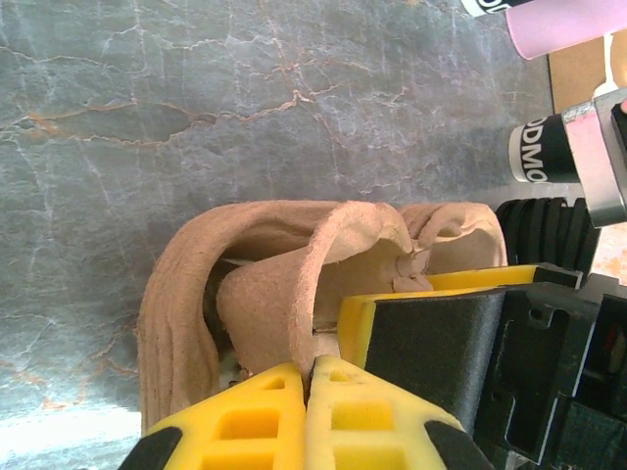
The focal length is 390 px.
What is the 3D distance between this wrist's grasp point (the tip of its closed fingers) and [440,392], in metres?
0.039

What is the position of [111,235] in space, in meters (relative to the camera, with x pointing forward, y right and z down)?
(0.152, -0.078, 0.000)

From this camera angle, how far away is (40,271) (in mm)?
136

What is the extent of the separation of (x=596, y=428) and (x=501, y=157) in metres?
0.353

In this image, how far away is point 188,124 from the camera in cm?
17.3

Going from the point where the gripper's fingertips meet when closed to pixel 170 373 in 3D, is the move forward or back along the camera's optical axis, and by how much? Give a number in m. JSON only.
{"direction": "forward", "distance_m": 0.023}

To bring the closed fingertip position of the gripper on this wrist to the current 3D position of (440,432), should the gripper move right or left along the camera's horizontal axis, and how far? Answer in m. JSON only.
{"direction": "right", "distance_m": 0.019}

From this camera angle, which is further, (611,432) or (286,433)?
(611,432)

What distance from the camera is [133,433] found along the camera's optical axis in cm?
15.7

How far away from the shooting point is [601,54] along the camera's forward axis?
446 millimetres

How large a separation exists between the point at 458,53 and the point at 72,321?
0.349m

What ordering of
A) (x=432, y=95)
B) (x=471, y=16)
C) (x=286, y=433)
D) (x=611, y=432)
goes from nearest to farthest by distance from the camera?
(x=286, y=433) < (x=611, y=432) < (x=432, y=95) < (x=471, y=16)

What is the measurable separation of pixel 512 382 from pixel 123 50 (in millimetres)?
181

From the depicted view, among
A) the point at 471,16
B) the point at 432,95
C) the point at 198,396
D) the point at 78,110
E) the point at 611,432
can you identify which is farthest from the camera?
the point at 471,16

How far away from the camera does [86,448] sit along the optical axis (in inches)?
5.76

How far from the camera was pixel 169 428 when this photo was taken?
6.2 cm

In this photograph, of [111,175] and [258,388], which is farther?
[111,175]

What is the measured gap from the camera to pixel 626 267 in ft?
2.149

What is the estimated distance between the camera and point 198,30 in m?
0.176

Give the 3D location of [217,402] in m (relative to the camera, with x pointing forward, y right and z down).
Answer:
(0.070, -0.017, 0.030)

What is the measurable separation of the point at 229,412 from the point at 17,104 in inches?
5.20

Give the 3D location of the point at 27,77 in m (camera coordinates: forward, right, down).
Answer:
(0.134, -0.098, -0.055)

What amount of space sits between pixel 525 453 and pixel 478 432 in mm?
12

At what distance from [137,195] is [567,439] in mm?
164

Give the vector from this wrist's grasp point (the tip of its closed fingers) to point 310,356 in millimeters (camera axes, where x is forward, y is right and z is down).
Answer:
(-9, -1, -8)

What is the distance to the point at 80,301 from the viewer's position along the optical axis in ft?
0.475

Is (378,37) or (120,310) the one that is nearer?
(120,310)
